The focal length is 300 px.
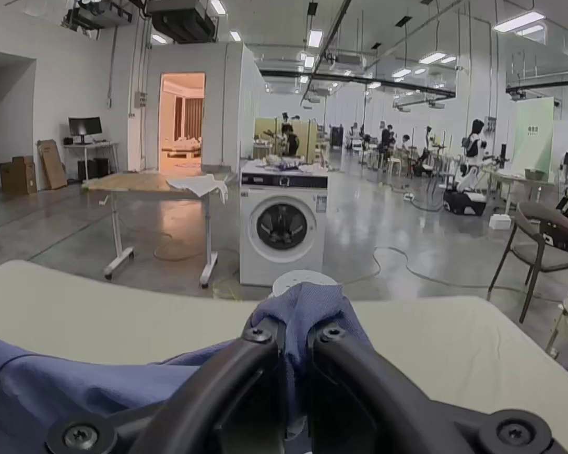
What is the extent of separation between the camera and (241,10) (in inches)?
286.74

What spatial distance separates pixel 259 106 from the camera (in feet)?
24.01

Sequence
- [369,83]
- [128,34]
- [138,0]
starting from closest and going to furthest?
[138,0], [128,34], [369,83]

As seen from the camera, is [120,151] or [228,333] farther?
[120,151]

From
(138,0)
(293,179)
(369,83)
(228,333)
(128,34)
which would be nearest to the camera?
(228,333)

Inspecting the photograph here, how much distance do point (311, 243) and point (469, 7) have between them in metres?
6.96

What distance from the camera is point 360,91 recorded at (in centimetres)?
723.1

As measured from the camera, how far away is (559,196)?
9.195 feet

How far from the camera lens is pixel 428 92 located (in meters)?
6.84

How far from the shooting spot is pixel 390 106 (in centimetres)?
723.8

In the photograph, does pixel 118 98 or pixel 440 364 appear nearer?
pixel 440 364

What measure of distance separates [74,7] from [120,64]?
1682mm

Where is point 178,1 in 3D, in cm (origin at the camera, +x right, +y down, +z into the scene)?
(-202.8, -403.1, 414.0)

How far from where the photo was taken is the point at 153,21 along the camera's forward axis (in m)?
4.44

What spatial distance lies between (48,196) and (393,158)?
7737mm

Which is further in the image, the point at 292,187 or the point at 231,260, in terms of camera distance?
the point at 231,260

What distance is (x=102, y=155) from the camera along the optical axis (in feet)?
17.93

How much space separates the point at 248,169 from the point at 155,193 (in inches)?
24.88

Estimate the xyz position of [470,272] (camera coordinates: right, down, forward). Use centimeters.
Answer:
(166.7, 45.6, 233.3)

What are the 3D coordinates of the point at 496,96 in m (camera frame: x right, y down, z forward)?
(4.905, -2.879, 5.177)

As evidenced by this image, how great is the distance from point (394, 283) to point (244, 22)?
8613 millimetres

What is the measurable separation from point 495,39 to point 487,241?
5385 mm

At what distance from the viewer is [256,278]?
82.06 inches
